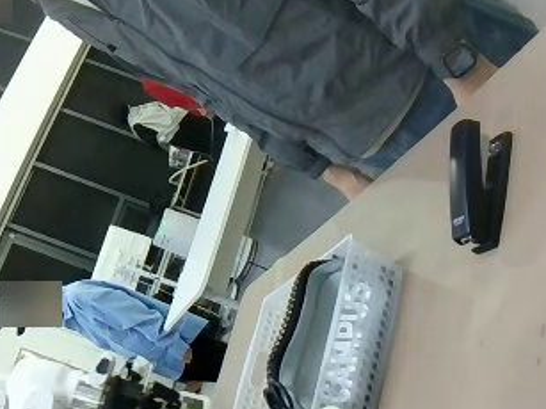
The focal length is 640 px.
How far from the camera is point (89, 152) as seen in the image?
6.28 metres

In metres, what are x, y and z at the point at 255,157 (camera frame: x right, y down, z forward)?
(-0.058, -0.161, 2.205)

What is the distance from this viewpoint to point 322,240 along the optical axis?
40.69 inches

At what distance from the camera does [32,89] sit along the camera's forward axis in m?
5.95

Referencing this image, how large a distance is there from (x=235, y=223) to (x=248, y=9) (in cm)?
133.9

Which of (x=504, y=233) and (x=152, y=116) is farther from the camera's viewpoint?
(x=152, y=116)

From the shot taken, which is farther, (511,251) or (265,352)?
(265,352)

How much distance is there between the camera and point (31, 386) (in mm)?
1045

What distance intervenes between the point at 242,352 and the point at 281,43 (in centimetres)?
62.5

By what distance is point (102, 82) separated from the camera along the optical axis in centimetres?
663.1

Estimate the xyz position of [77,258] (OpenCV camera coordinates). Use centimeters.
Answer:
(-182.4, 49.5, 583.7)

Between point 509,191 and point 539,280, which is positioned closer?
point 539,280

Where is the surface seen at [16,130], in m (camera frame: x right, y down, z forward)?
(-2.378, -0.736, 5.729)

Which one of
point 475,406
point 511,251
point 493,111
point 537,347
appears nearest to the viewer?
point 537,347

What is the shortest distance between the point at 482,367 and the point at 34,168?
19.917 feet

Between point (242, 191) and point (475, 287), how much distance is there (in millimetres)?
1629

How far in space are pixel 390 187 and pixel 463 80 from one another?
0.571 ft

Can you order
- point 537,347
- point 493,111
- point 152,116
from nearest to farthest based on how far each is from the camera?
1. point 537,347
2. point 493,111
3. point 152,116

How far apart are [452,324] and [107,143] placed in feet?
20.17

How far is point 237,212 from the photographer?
83.71 inches

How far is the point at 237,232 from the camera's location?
210.7 centimetres

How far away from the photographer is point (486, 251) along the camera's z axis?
564mm

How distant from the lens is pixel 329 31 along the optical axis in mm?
830
